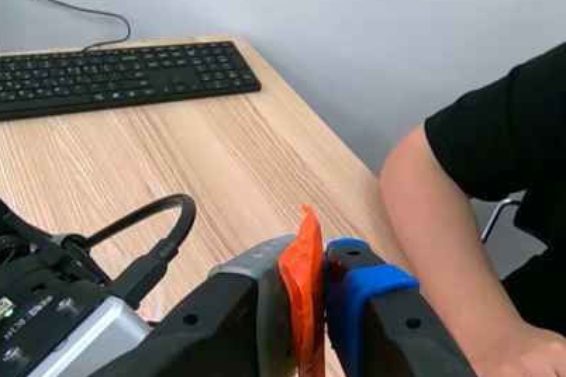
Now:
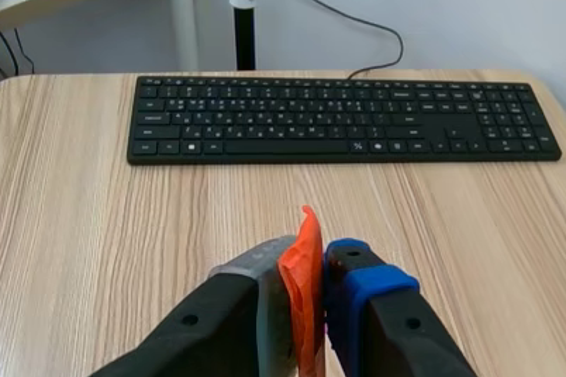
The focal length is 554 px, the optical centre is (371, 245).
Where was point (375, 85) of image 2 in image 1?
[106, 53]
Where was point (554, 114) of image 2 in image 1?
[255, 62]
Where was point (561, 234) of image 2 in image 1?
[264, 135]
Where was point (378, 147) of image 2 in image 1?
[115, 95]
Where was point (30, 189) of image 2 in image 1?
out of view
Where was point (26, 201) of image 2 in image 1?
out of view
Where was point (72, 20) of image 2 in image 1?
out of view
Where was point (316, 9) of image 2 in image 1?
[44, 3]
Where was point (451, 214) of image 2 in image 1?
[181, 133]
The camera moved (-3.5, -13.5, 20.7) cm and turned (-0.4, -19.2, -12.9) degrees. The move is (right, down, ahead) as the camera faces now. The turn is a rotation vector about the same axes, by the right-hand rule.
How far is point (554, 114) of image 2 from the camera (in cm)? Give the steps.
In image 1: (255, 62)
Lens distortion: small
Corrected for the turn = (255, 62) rotated by (0.4, 19.2, 12.9) degrees = (485, 58)
Parallax in x = 485 - 554 = -69 px
Pixels from centre = 485 - 371 = 114 px
Depth = (focal length * move right - pixels from centre * move ahead) / parallax = (554 * (-3.5) - 114 * 20.7) / (-69) = (-1939 - 2359.8) / (-69) = -4298.8 / (-69) = 62.3 cm
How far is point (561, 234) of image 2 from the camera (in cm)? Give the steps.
In image 1: (264, 135)
Lens distortion: small
Corrected for the turn = (264, 135) rotated by (0.4, 19.2, 12.9) degrees = (478, 131)
Parallax in y = 131 - 234 = -103 px
Pixels from centre = 131 - 245 = -114 px
Depth = (focal length * move down - pixels from centre * move ahead) / parallax = (554 * (-13.5) - (-114) * 20.7) / (-103) = (-7479 - (-2359.8)) / (-103) = -5119.2 / (-103) = 49.7 cm
